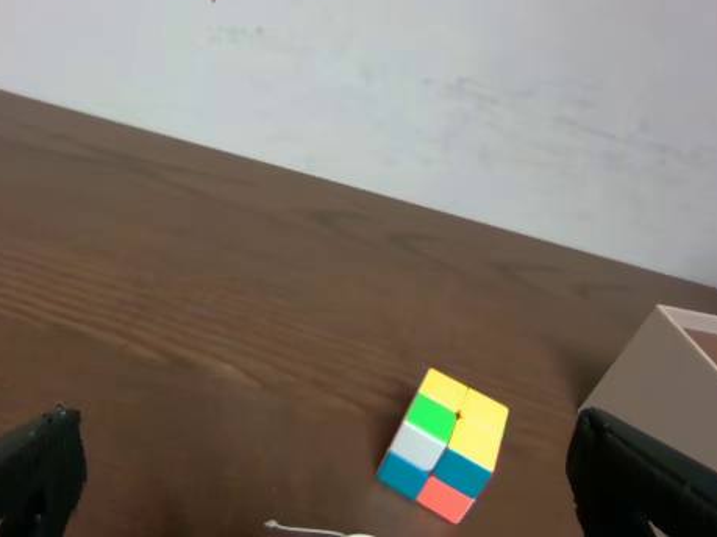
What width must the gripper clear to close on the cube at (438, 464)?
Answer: ~0.049 meters
